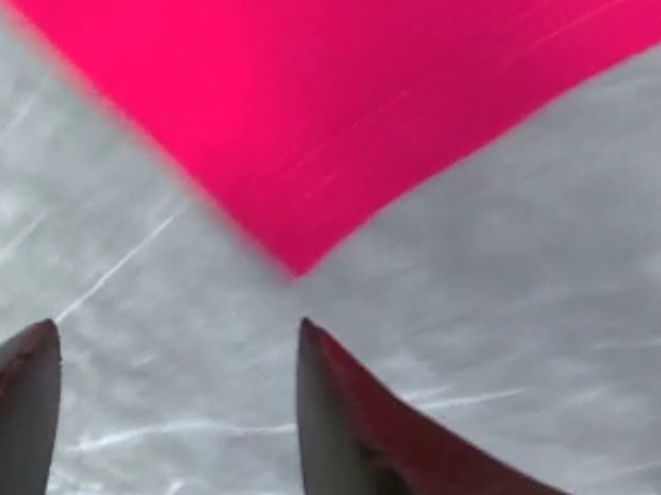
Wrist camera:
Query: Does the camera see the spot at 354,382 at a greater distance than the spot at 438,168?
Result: No
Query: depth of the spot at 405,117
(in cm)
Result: Depth: 19.0 cm.
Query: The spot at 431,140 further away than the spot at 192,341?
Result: No
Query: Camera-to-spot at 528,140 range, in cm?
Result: The spot at 528,140 sits about 19.8 cm away.
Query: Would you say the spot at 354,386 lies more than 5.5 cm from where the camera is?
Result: Yes
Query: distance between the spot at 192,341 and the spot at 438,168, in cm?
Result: Estimated: 7.8 cm.
